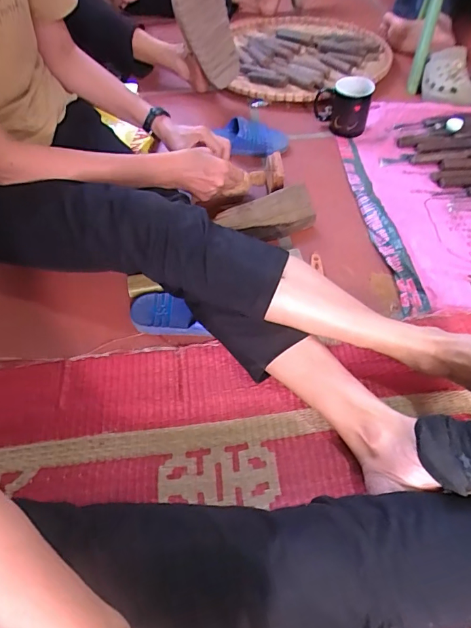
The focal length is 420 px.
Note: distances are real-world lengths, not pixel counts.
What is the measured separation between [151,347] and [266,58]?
3.077 ft

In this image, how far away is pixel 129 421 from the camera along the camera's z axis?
0.540 m

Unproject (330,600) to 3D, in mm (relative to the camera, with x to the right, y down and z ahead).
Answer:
(77, 233, 338)

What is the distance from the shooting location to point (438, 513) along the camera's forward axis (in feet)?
1.306

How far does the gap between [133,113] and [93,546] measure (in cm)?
74.5

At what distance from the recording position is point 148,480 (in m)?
0.497

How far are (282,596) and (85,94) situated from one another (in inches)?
31.71

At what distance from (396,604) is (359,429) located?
0.169 metres

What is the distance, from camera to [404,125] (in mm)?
899

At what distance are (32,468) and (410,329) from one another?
1.602 feet

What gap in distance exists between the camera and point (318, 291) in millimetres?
510

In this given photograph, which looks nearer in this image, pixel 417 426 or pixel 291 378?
pixel 417 426

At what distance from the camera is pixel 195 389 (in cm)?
56.3

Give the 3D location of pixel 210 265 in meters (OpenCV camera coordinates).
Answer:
(-0.030, -0.058, 0.498)

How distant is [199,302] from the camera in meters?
0.551

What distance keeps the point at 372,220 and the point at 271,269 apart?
30.9cm

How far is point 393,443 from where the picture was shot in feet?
1.465

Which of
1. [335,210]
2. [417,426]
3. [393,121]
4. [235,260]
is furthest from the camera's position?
[393,121]

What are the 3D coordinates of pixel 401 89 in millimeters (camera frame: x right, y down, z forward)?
(418, -565, 1050)

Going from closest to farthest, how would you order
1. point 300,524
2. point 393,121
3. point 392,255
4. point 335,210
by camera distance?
point 300,524 < point 392,255 < point 335,210 < point 393,121

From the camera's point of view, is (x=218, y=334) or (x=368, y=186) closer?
(x=218, y=334)

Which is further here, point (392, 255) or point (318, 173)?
point (318, 173)

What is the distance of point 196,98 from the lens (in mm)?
1030
